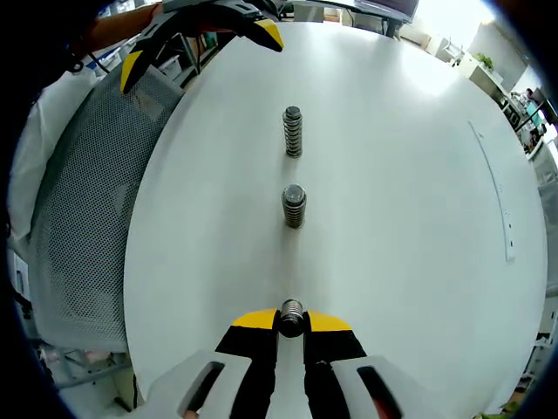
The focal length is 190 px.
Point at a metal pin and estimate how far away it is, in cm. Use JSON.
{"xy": [293, 196], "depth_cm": 10.7}
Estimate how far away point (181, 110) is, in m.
0.213
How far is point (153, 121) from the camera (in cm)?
20.7
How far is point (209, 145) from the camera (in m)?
0.190
